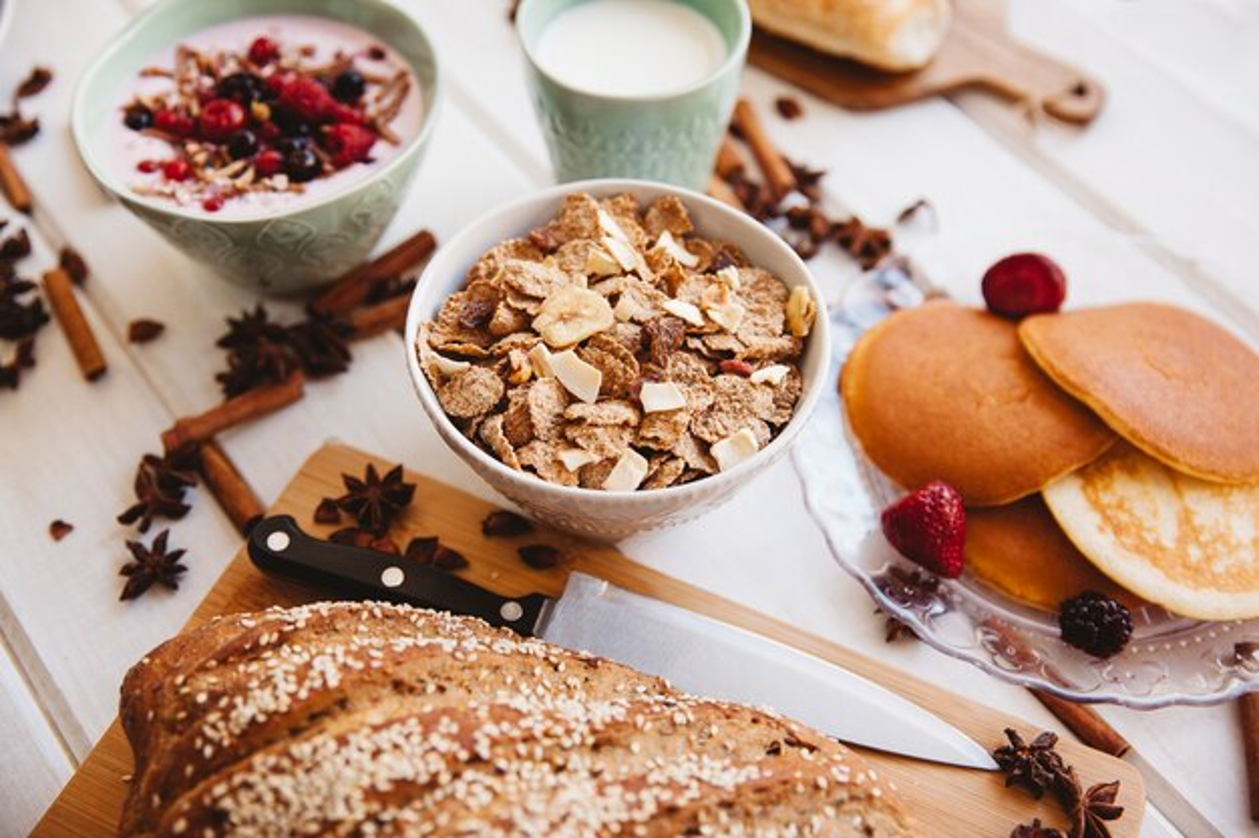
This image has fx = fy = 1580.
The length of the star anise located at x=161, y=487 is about 3 cm.
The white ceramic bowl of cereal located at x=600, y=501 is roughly 12 cm across.
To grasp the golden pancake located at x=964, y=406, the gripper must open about 9 cm.
